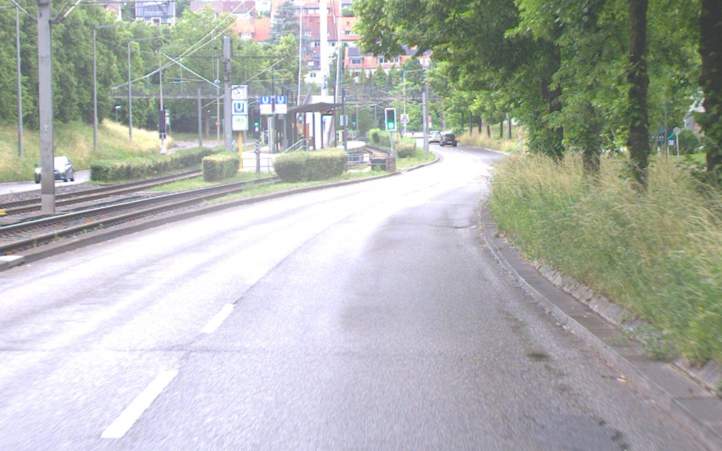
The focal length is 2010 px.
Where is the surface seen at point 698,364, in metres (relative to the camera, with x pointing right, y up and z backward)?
(2.23, -0.92, -13.30)

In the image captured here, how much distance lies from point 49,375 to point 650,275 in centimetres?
533

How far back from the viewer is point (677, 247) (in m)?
16.2

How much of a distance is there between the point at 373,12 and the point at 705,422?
42.9 meters

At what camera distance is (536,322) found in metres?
18.9

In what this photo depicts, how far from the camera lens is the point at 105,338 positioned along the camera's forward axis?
55.6ft

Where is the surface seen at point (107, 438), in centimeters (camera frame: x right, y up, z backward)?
(-136, -114, -1081)

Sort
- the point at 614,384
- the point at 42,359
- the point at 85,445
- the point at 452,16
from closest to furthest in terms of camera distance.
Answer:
the point at 85,445 → the point at 614,384 → the point at 42,359 → the point at 452,16

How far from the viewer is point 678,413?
1215 centimetres

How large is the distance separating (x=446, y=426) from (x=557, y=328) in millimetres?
6644

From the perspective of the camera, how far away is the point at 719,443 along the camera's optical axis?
10.7 meters

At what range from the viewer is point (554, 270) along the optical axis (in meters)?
25.3

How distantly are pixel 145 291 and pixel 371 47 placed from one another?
106 feet

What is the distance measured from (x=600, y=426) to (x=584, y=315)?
7.09 m

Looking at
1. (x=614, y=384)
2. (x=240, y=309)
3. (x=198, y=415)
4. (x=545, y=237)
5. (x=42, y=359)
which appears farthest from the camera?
(x=545, y=237)

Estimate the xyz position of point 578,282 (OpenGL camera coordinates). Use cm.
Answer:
(233, -61, -2152)

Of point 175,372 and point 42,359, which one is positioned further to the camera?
point 42,359

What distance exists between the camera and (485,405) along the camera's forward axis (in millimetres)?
12637

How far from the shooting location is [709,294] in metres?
12.5

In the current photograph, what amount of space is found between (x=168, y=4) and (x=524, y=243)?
21.9m

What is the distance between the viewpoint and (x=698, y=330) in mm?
13821

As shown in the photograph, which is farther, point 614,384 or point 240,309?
point 240,309
